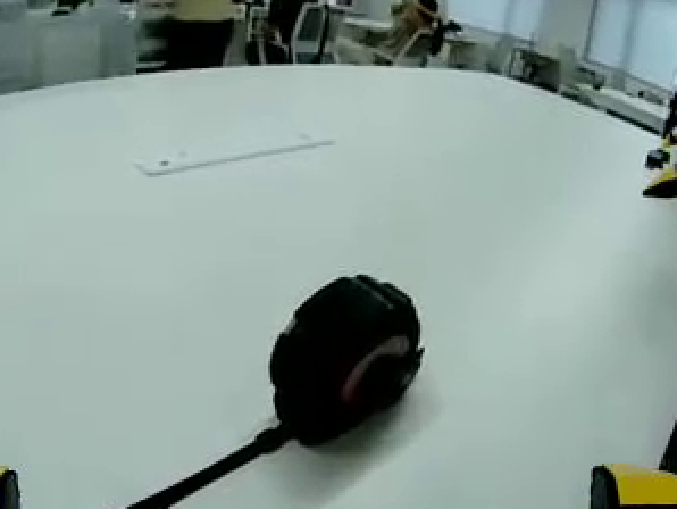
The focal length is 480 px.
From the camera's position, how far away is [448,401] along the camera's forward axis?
304mm

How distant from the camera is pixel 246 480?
0.768 feet

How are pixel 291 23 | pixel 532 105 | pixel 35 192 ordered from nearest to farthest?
1. pixel 35 192
2. pixel 532 105
3. pixel 291 23

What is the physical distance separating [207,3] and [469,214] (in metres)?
2.725

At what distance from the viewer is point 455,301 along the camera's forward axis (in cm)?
40.7

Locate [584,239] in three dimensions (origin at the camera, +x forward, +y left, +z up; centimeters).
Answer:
(56.4, -31.7, 1.7)

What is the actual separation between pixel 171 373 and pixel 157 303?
0.248 ft

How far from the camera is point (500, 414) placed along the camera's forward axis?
0.974 feet

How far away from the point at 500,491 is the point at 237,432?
0.513 ft

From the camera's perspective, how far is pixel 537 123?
115.2cm

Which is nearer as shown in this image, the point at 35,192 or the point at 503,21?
the point at 35,192

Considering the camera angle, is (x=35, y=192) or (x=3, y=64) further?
(x=3, y=64)

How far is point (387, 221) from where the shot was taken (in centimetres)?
52.4

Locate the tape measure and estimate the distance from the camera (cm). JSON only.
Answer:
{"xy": [346, 355], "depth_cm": 22.9}

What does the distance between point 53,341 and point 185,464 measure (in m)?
0.138

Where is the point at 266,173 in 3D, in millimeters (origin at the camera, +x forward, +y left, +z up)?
(593, 90, 100)

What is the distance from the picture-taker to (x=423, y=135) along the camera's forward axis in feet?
2.807

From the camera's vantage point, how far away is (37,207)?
44.3cm
